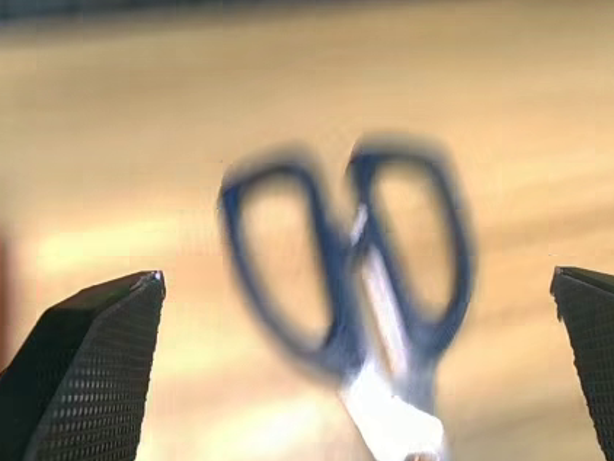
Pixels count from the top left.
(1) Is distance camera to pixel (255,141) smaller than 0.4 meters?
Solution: Yes
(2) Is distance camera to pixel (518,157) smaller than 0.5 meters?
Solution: Yes
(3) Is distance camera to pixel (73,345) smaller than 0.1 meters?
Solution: Yes
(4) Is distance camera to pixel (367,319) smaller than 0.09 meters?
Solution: No
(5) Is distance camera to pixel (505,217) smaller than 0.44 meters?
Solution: Yes
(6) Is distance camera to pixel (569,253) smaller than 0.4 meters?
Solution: Yes
